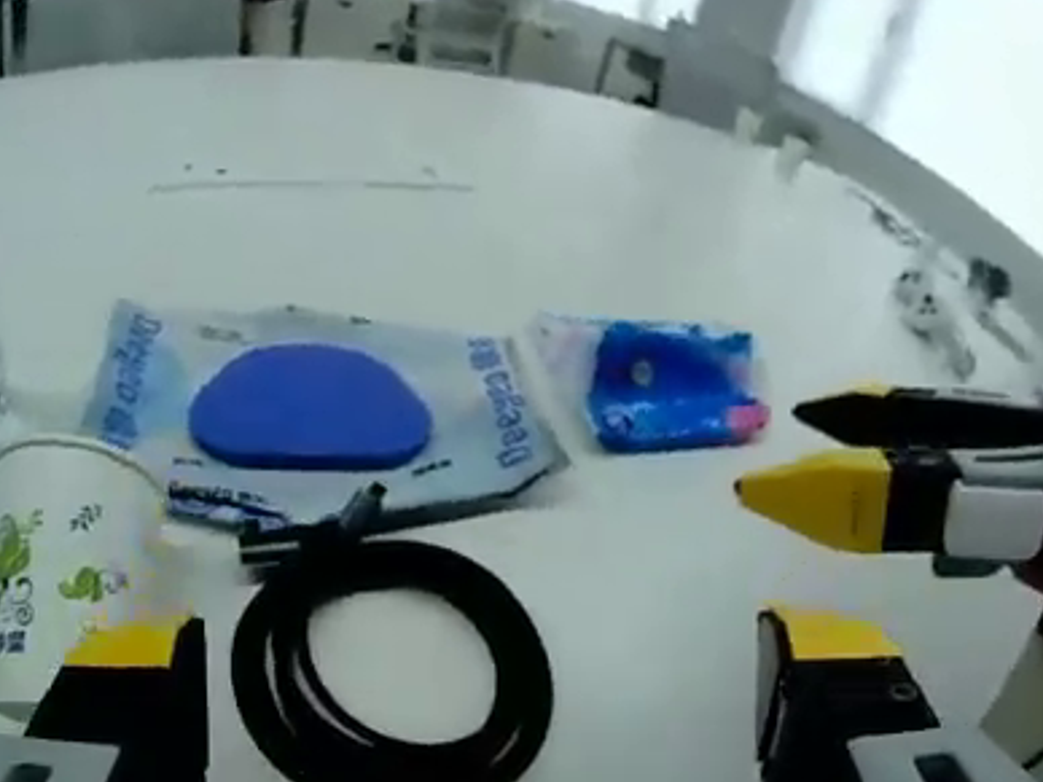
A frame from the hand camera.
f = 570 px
Prompt: longest dimension the blue disc near x=286, y=404
Tell me briefly.
Response: About 109 mm, I think.

Prompt: Say the depth of the paper cup near x=71, y=503. Answer in a sentence.
Response: Its depth is about 134 mm.

Prompt: Camera-to-blue disc near x=286, y=404 range? Tell me briefly.
Response: About 251 mm.

